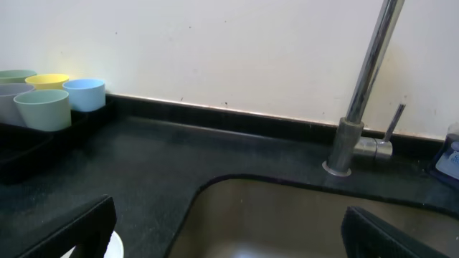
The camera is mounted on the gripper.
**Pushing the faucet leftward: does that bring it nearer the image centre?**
yes

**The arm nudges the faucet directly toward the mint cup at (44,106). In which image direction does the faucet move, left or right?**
left

